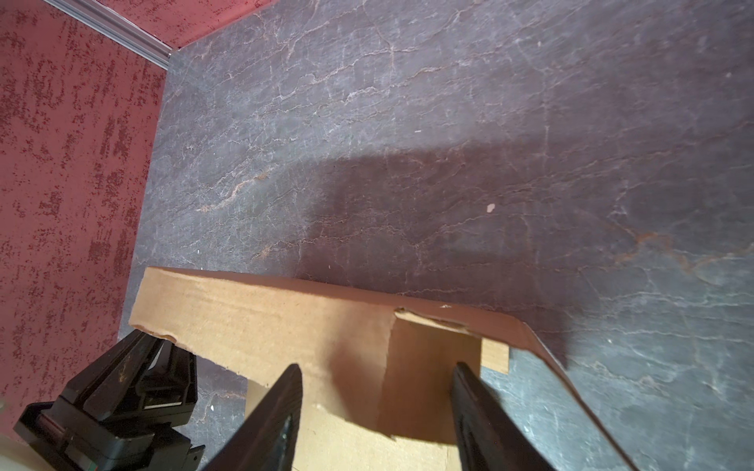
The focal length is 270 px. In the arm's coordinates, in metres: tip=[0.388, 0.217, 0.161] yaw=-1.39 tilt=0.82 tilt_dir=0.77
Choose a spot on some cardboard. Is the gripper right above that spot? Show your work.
Cardboard: pixel (375, 347)
Spot straight below the gripper: (369, 380)
Offset right in the picture ≈ 0.004 m
Offset up in the picture ≈ 0.011 m
Picture right, in the arm's axes = (cos(yaw), sin(yaw)) = (cos(-1.39), sin(-1.39)) = (0.180, -0.984)
Picture up, in the arm's axes = (-sin(yaw), cos(yaw)) = (0.984, 0.180)
Move = offset right · picture right + offset up · picture up = 0.004 · (0.180, -0.984) + 0.011 · (0.984, 0.180) = (0.012, -0.002) m
Goal = tip + move = (0.388, 0.217) + (0.012, -0.002) = (0.400, 0.215) m
Distance to move = √(0.012² + (-0.002)²) = 0.012 m
Lined up (within 0.02 m)? 0.012 < 0.02, so yes
